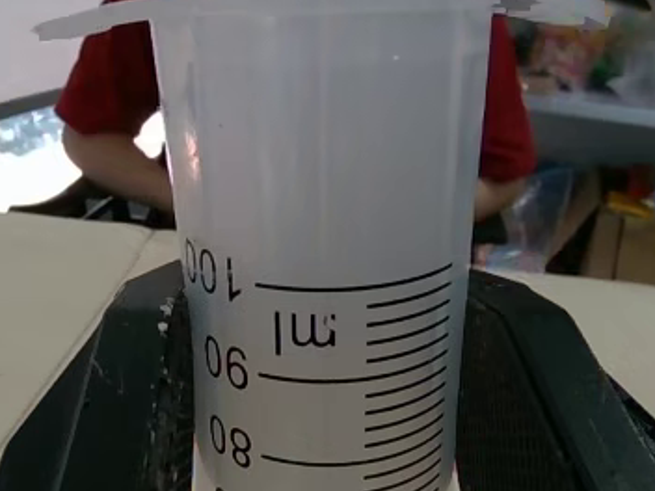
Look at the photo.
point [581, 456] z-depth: 64 mm.
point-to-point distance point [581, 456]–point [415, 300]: 22 mm.
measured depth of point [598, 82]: 1344 mm.
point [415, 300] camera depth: 78 mm.
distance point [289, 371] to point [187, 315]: 15 mm.
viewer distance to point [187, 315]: 84 mm.
